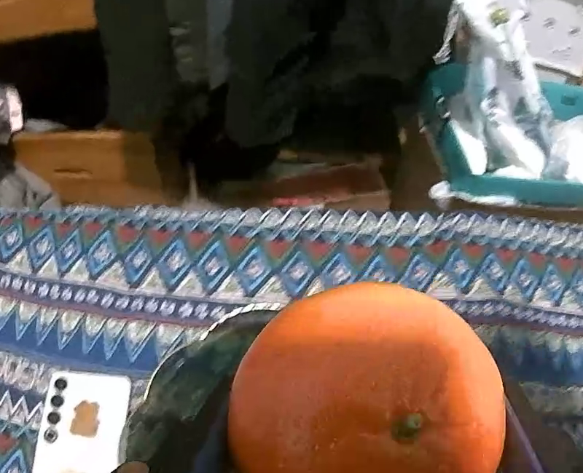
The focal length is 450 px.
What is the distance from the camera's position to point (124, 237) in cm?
39.1

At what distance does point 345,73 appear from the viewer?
61.2 centimetres

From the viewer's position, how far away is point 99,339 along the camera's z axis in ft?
1.136

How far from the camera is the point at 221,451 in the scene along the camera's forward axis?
88mm

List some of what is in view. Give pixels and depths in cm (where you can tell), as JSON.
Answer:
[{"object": "table", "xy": [4, 286], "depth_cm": 35.8}, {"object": "glass plate", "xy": [193, 380]}]

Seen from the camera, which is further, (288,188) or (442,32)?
(288,188)

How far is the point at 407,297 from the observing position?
9.5cm

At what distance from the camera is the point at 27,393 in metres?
0.309

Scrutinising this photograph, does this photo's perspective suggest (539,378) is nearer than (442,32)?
Yes

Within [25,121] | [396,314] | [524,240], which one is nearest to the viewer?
[396,314]

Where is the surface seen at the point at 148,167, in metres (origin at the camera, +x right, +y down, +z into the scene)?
(-0.267, -0.129, 0.794)

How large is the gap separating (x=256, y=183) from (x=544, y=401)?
0.642m

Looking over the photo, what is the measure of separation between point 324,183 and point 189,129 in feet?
0.944

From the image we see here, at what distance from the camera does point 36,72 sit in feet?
2.524

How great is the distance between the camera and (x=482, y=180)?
0.509 meters

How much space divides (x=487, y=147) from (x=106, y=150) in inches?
25.65

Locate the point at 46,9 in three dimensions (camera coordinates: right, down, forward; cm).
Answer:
(-40.4, -36.1, 56.8)

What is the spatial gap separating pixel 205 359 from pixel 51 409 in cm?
13.6
